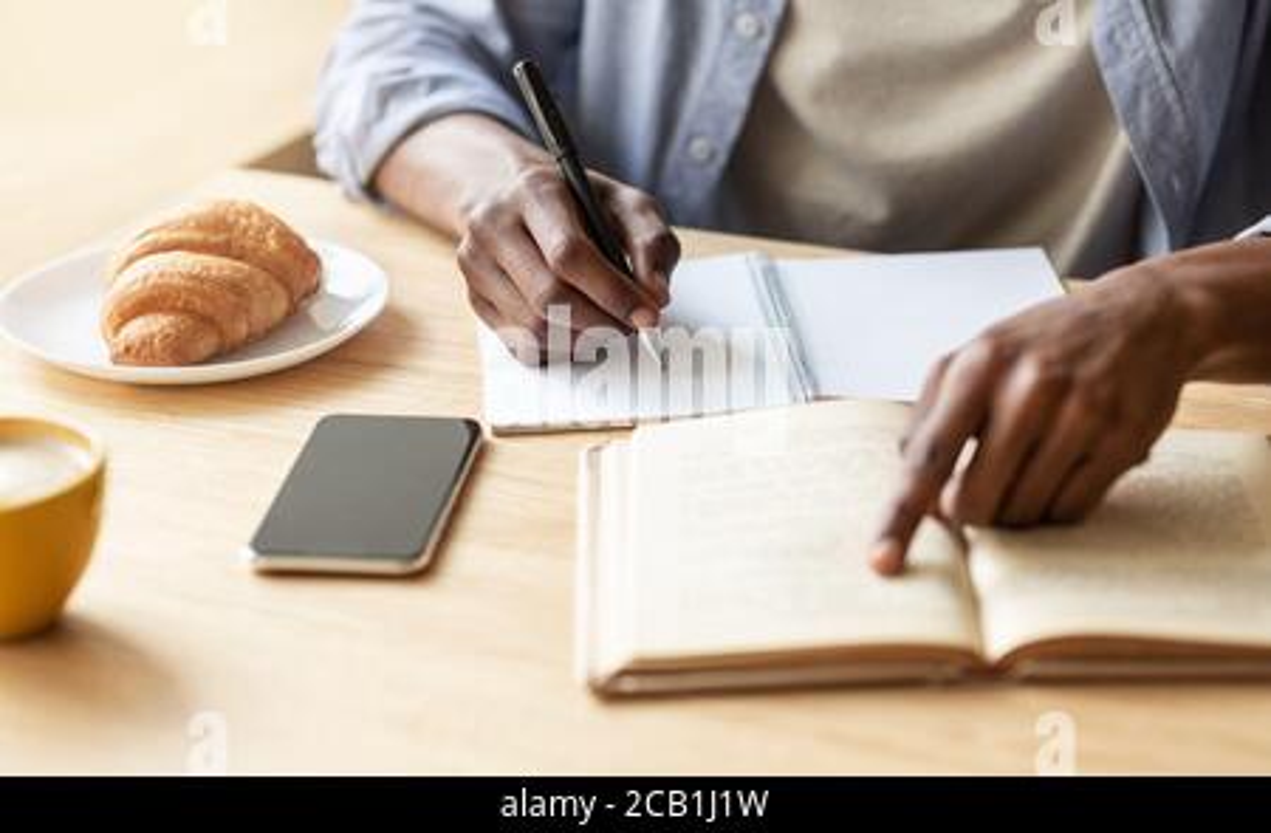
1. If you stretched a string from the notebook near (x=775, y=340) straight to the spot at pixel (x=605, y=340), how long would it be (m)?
0.078 m.
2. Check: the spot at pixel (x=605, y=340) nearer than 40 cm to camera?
No.
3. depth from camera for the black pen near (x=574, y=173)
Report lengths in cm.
106.8 cm.
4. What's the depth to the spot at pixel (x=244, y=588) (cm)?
89.0 cm.
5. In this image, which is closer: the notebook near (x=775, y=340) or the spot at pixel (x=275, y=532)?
The spot at pixel (x=275, y=532).
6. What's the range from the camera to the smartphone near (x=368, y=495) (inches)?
36.6 in.
